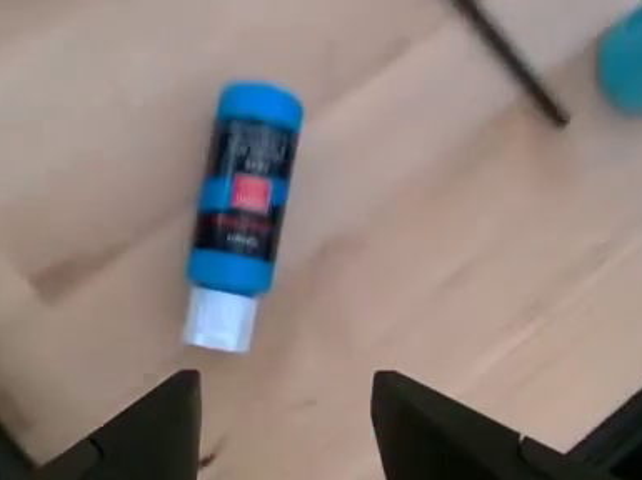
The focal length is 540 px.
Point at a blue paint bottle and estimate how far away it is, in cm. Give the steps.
Position in the image: (240, 214)
Endpoints: (215, 348), (265, 83)
Size in the image = sqrt((265 - 215)**2 + (348 - 83)**2) = 270 px
True size ~ 10.0 cm
Depth = focal length * true size / size in the image = 540 * 10.0 / 270 = 20.0 cm
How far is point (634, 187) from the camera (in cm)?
25.9
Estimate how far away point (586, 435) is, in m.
0.26
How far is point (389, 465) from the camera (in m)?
0.10
